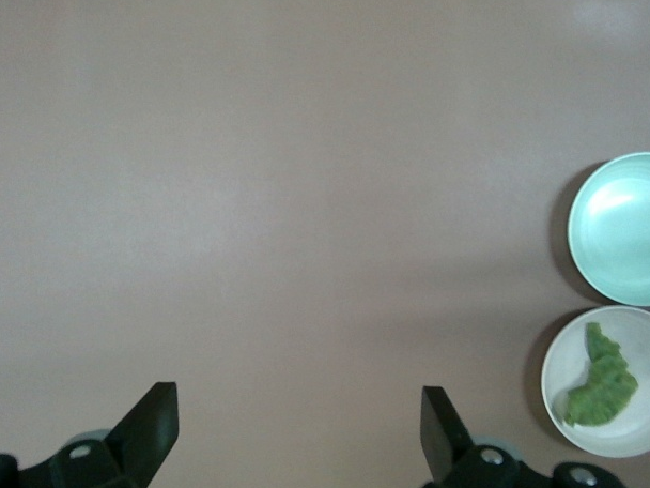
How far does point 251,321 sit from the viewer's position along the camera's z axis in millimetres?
547

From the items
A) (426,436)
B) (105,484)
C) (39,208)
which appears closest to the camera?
(105,484)

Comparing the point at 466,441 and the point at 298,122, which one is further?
the point at 298,122

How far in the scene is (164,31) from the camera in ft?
1.786

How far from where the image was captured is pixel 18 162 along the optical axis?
542 millimetres

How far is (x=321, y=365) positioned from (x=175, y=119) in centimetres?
37.7

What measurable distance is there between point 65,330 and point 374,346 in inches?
16.15

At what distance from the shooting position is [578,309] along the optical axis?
55.4 centimetres

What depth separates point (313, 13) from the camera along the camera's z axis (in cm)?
54.6

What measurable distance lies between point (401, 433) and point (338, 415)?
0.089 metres

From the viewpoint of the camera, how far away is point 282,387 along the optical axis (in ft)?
1.798

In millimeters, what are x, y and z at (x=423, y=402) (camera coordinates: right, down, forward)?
(35, 56, 143)

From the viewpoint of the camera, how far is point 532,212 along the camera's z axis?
0.552 meters

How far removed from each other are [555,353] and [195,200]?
0.518m

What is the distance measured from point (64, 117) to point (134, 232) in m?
0.177

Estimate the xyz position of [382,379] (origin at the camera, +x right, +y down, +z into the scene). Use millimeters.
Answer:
(76, 181, 550)

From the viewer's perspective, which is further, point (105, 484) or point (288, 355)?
point (288, 355)

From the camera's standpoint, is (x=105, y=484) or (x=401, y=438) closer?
(x=105, y=484)

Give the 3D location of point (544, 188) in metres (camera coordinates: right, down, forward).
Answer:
(0.294, -0.074, 0.552)

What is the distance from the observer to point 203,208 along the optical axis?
1.793 feet

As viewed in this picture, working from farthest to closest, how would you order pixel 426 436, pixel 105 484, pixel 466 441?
pixel 426 436
pixel 466 441
pixel 105 484

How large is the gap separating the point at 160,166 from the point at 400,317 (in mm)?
374

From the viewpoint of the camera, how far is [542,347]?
21.79 inches
